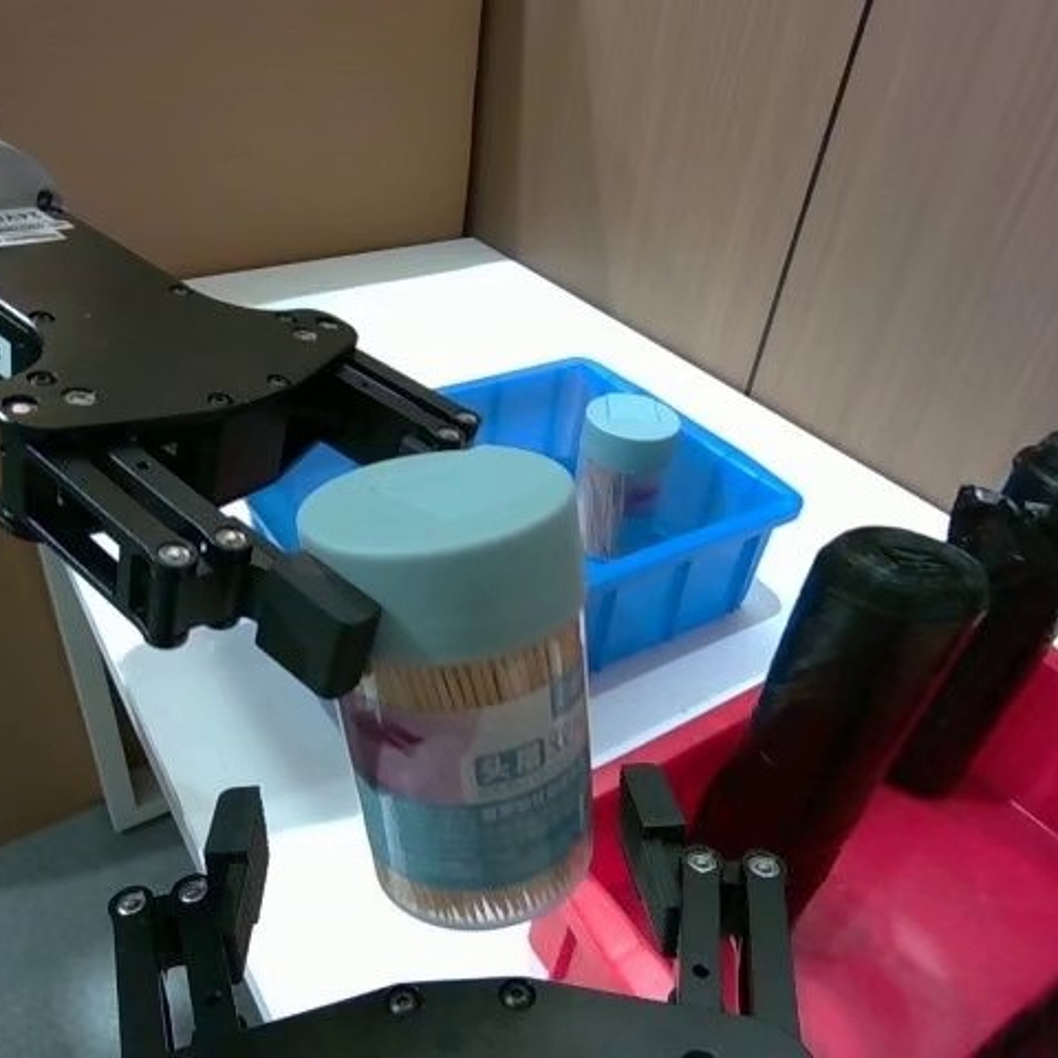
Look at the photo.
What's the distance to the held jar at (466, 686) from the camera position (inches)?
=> 5.5 in
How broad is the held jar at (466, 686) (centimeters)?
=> 4.3 cm
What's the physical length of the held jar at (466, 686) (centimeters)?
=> 9.0 cm
